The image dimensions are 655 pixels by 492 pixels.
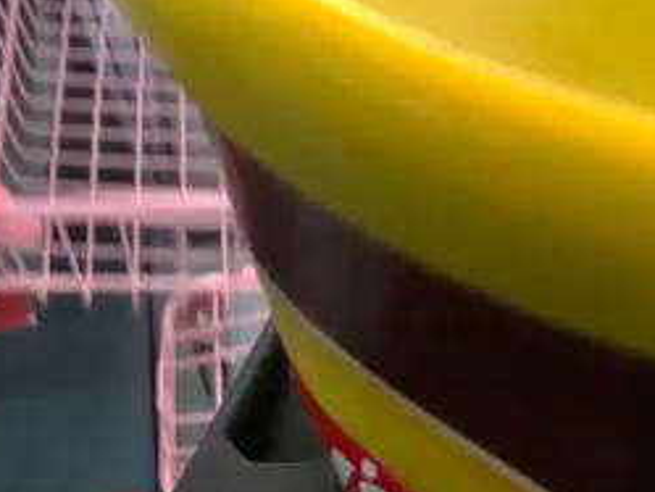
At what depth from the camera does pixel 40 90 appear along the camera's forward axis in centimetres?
55.1

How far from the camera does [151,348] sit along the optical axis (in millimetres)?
1010

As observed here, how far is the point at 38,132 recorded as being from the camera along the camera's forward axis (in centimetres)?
53.5

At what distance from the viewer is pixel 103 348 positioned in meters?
1.011

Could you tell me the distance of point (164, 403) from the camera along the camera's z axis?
97.5 centimetres

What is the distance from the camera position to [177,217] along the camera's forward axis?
405mm

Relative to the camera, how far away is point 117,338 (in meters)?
1.015

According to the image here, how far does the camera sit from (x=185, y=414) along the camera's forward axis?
0.980 meters
